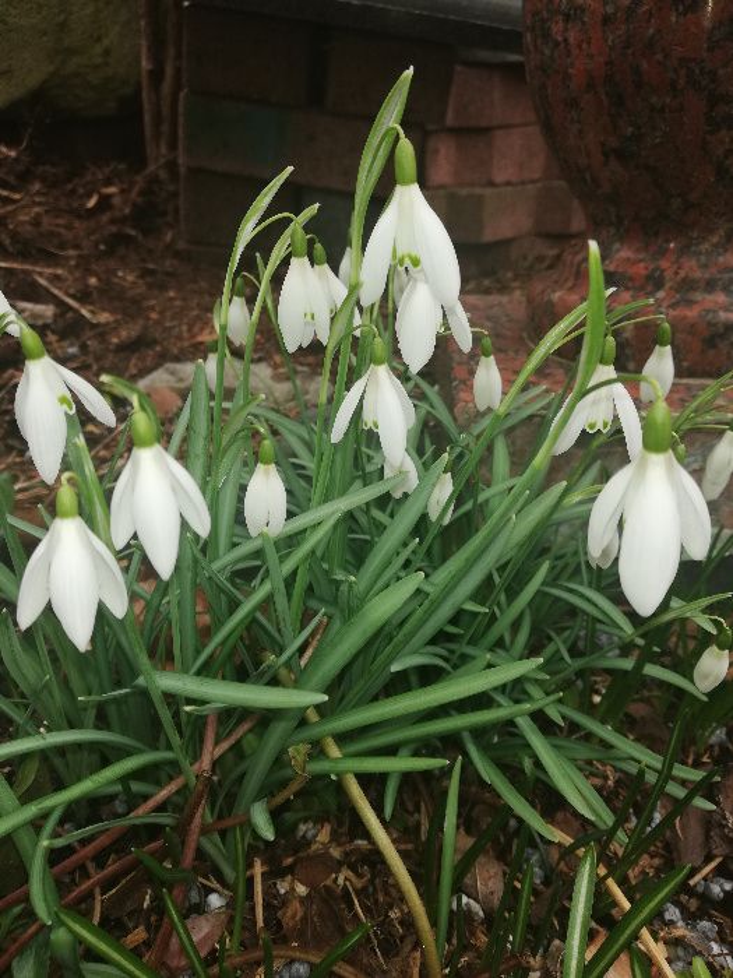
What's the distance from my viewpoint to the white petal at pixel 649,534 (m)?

0.23

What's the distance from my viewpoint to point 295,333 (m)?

0.28

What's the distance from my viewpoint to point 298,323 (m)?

0.28

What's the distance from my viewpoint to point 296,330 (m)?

0.28

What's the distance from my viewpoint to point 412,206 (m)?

0.25

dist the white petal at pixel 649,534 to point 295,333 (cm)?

8

